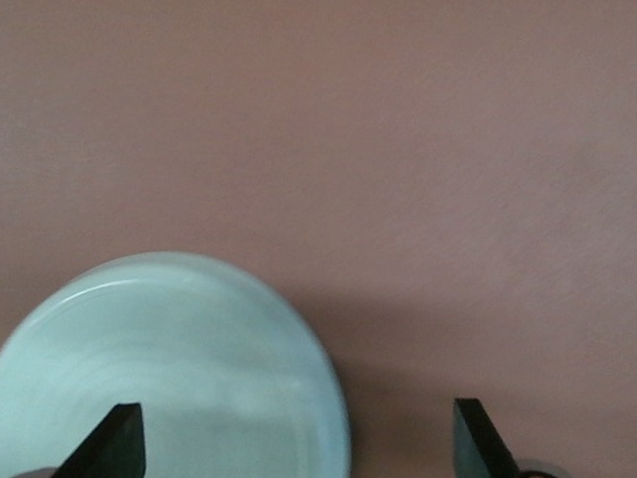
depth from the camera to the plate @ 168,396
Maybe 23.4 centimetres.
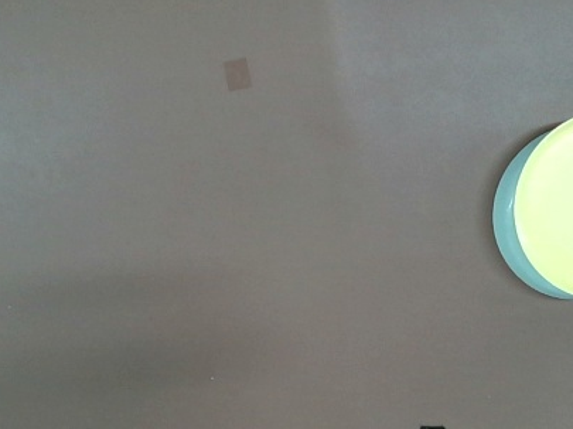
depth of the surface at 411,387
Maybe 57.7 centimetres.
